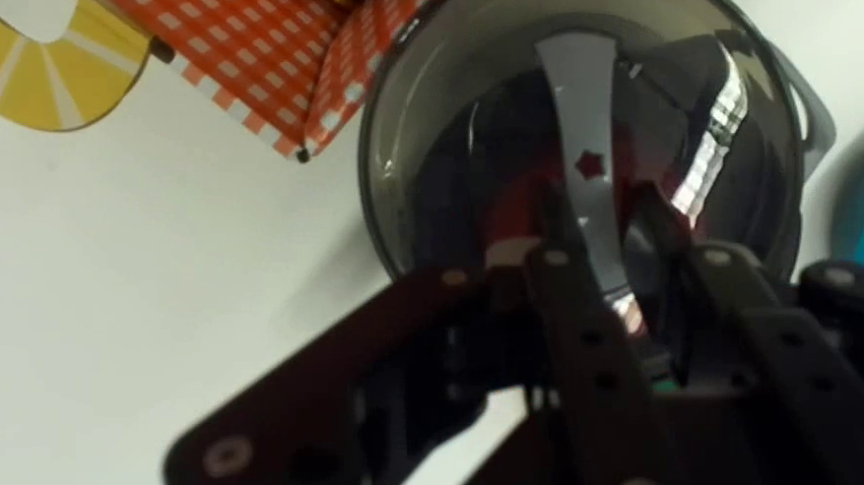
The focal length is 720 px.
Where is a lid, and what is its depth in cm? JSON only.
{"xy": [578, 82], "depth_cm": 16.6}
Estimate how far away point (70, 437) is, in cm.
34.7
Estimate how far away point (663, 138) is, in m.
0.170
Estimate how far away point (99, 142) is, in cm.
30.3
